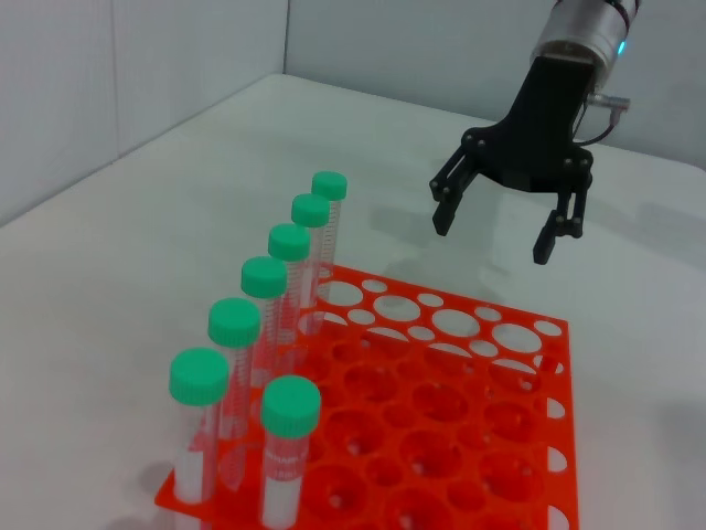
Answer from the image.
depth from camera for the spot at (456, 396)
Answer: 0.351 meters
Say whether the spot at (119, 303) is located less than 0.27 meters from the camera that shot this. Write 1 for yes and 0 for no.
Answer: 0
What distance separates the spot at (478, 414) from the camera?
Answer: 0.338 meters
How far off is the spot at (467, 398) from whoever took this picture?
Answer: 0.348 meters
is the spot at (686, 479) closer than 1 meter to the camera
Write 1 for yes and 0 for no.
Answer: 1
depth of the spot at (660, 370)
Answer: 0.481 meters
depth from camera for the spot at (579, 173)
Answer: 0.450 meters
